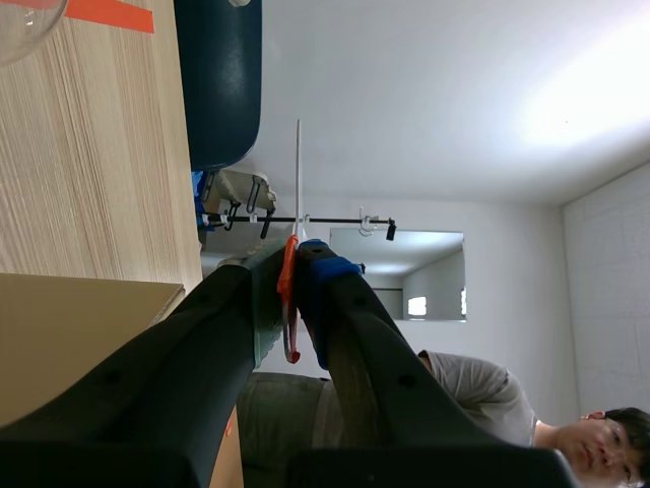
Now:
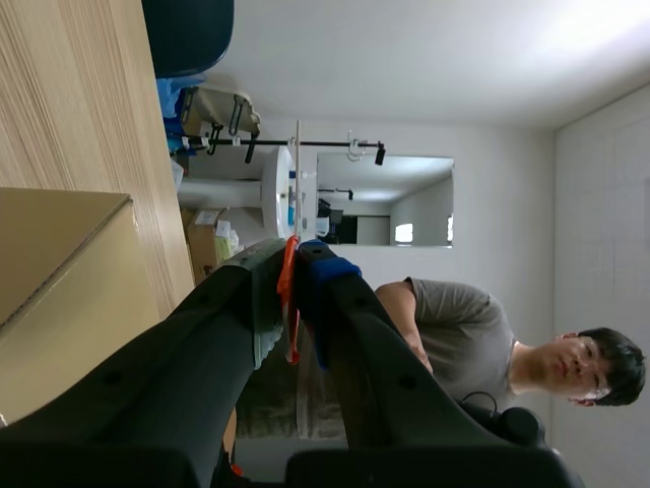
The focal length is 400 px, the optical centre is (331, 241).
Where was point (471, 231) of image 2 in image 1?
[485, 305]
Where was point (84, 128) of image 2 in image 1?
[132, 220]
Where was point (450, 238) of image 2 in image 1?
[464, 312]
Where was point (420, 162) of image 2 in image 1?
[431, 236]
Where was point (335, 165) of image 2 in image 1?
[347, 239]
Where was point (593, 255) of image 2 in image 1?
[612, 330]
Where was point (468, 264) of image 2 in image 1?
[484, 339]
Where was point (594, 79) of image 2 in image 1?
[593, 159]
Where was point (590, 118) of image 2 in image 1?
[594, 194]
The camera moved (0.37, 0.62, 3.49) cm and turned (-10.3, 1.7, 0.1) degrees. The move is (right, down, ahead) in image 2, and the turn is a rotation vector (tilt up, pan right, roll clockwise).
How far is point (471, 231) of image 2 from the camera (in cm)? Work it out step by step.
Match in image 1: (485, 305)
Lens distortion: small
With the camera's turn undone = (485, 305) rotated by (10.3, -1.7, -0.1) degrees = (470, 232)
Shift in x = 470 - 471 = -1 px, too small to triangulate
Depth by eye ≈ 241.3 cm
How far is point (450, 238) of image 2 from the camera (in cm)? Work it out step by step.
Match in image 1: (464, 312)
Lens distortion: small
With the camera's turn undone = (464, 312) rotated by (10.3, -1.7, -0.1) degrees = (449, 239)
Shift in x = 449 - 450 = -1 px, too small to triangulate
Depth by eye ≈ 241.4 cm
